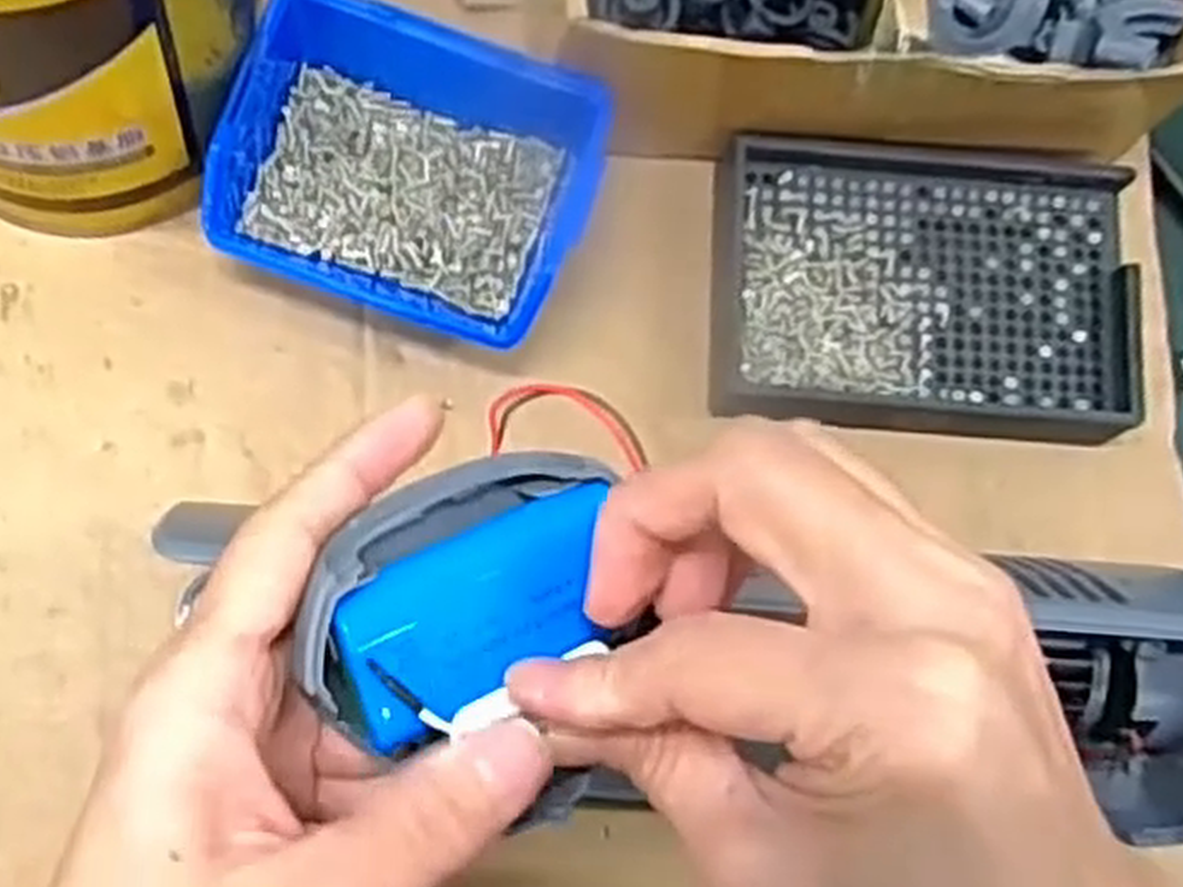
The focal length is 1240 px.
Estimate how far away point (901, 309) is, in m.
0.40
